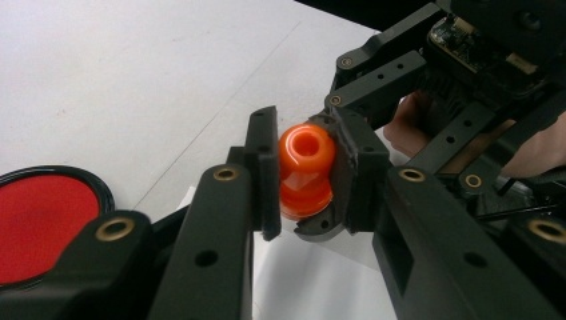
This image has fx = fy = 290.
The camera is separated from the spot at pixel column 220, row 188 by 2.7 in.
The camera is separated from the spot at pixel column 212, row 91 by 9.7 in.
The camera is separated from the spot at pixel column 450, row 132 by 4.5 in.
The camera is separated from the spot at pixel column 502, row 148 by 4.2 in.
The camera is separated from the spot at pixel column 60, row 100 by 8.0 in.
The camera is separated from the spot at pixel column 478, row 18 by 4.3 in.
